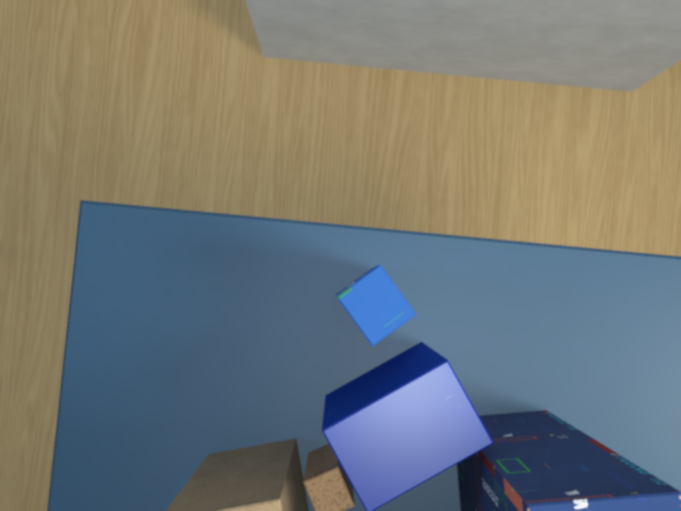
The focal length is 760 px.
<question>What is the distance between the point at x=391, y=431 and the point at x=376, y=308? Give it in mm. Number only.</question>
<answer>58</answer>
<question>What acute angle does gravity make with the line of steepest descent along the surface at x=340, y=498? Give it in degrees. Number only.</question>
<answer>90</answer>
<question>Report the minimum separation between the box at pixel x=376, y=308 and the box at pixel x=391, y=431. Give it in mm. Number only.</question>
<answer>21</answer>
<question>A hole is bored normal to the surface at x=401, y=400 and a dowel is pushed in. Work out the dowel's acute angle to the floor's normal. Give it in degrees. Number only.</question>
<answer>0</answer>
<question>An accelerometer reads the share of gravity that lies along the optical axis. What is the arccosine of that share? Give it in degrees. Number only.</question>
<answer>2</answer>
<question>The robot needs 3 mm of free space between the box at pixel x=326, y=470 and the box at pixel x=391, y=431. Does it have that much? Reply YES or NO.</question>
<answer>YES.</answer>
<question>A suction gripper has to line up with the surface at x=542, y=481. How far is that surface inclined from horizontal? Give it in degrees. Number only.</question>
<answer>90</answer>
